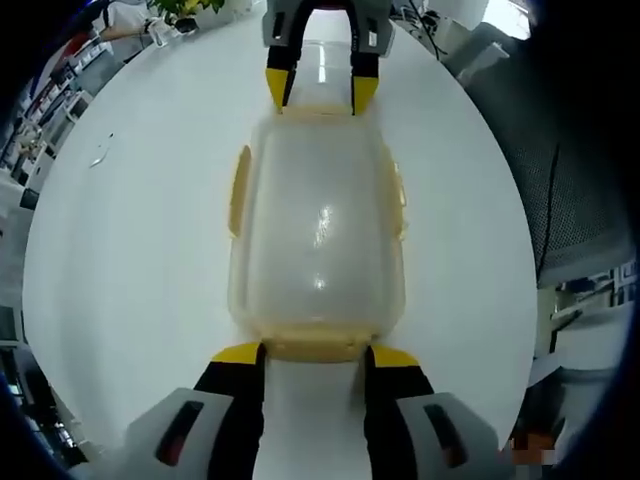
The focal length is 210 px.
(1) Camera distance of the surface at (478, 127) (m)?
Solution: 0.186 metres
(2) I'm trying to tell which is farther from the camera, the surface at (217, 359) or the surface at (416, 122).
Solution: the surface at (416, 122)
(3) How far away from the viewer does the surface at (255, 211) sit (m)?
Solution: 0.141 metres
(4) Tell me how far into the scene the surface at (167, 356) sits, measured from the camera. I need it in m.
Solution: 0.119 metres
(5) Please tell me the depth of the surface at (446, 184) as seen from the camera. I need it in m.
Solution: 0.158 metres
